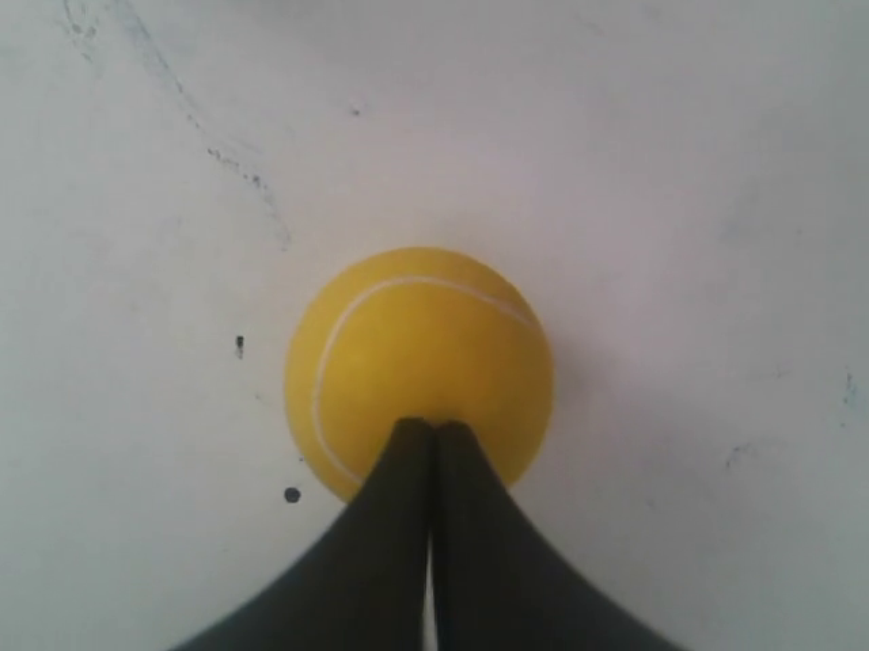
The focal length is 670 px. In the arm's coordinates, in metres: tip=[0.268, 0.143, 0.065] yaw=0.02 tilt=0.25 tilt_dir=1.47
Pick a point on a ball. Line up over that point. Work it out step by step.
Ball: pixel (414, 353)
Where the gripper would land: (419, 392)
Offset right in the picture ≈ -0.003 m
Offset up in the picture ≈ 0.020 m
Picture right, in the arm's axes = (cos(yaw), sin(yaw)) = (cos(0.02), sin(0.02)) = (1.000, 0.020)
Picture up, in the arm's axes = (-sin(yaw), cos(yaw)) = (-0.020, 1.000)
Move = offset right × picture right + offset up × picture up = -0.003 × (1.000, 0.020) + 0.020 × (-0.020, 1.000) = (-0.003, 0.020) m
New position = tip + move = (0.268, 0.143) + (-0.003, 0.020) = (0.265, 0.163) m
Length of the move = √((-0.003)² + 0.020²) = 0.02022 m
Lined up before moving (within 0.02 m)? 0.02022 ≥ 0.02, so no
